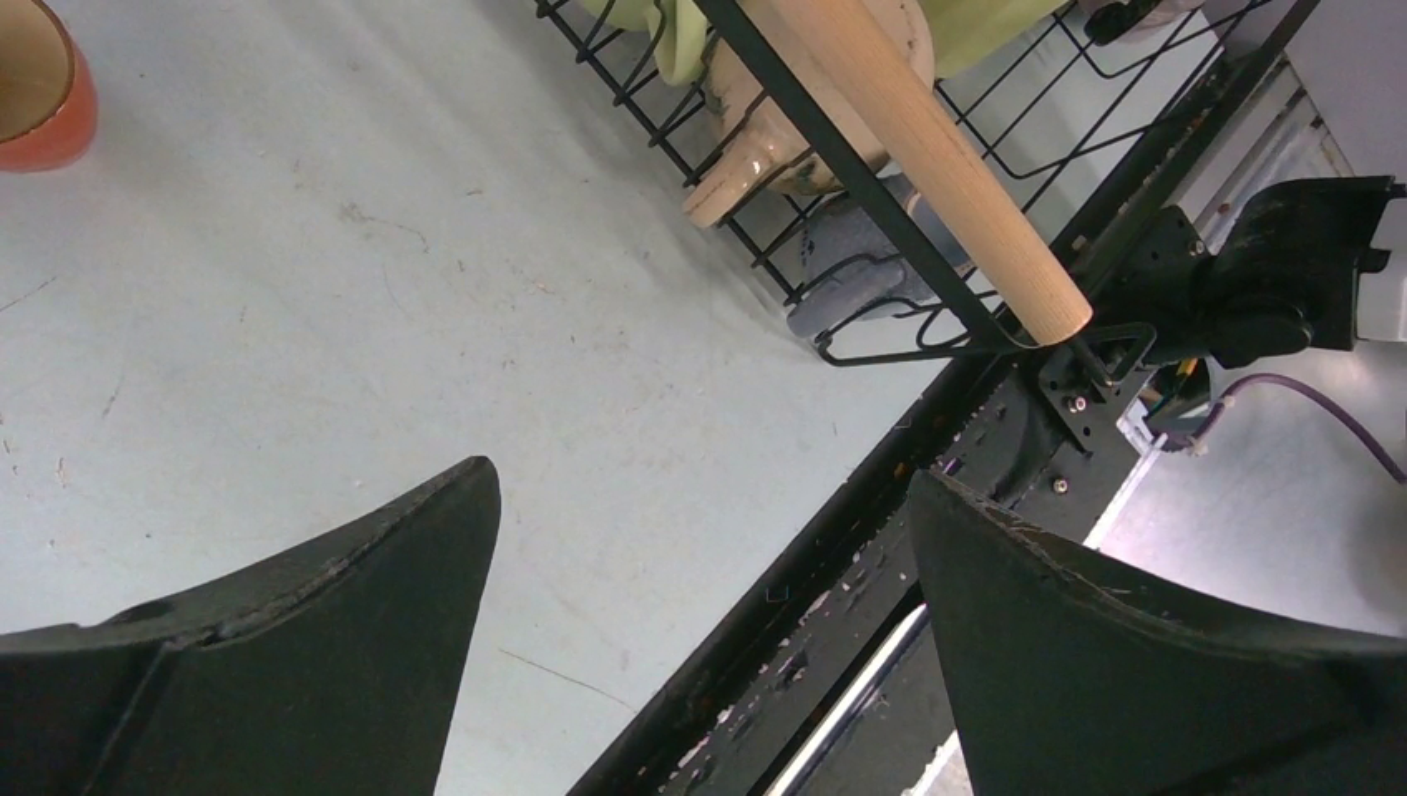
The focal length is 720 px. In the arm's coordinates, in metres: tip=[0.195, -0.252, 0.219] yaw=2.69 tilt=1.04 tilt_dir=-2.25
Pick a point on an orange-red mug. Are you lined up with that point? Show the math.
Orange-red mug: at (45, 82)
Spot straight below the gripper: (545, 486)
Gap right in the image ≈ -0.183 m
Gap up in the image ≈ 0.141 m
Image right, in the arm's axes = (cos(yaw), sin(yaw)) = (cos(2.69), sin(2.69)) = (-0.900, 0.436)
Image up, in the arm's axes = (-sin(yaw), cos(yaw)) = (-0.436, -0.900)
Move = gap right × image right + gap up × image up = -0.183 × (-0.900, 0.436) + 0.141 × (-0.436, -0.900) = (0.103, -0.207) m
Target = tip + move = (0.195, -0.252) + (0.103, -0.207) = (0.298, -0.459) m
Length of the move = √(0.103² + (-0.207)²) = 0.231 m
Lined up (within 0.02 m)? 0.231 ≥ 0.02, so no
